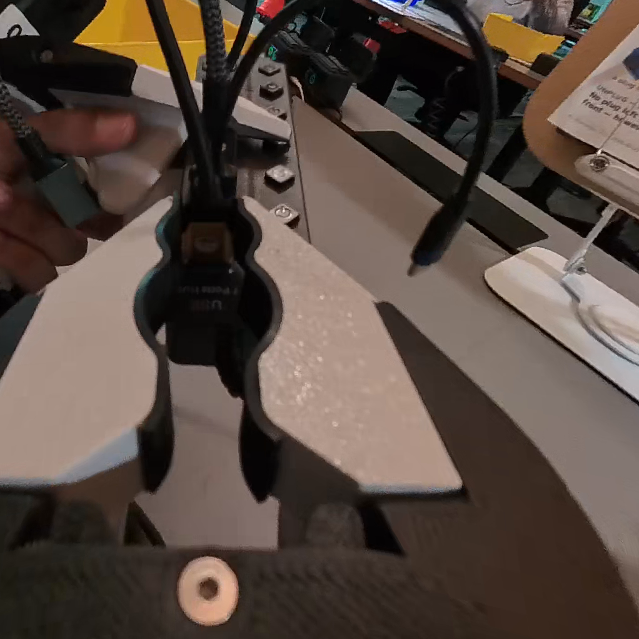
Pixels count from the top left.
Guess how far the surface at <282, 471> is from the lens. Give it in mm. Answer: 76mm, roughly.
the surface at <463, 402> further from lens than the surface at <501, 336> Answer: No
What's the z-distance of the surface at <287, 391> from the camera, in mm? Answer: The camera is 79mm from the surface at <287, 391>.
Please report the distance between the lens and the surface at <345, 5>. Give it in mm. Answer: Looks like 2050mm.
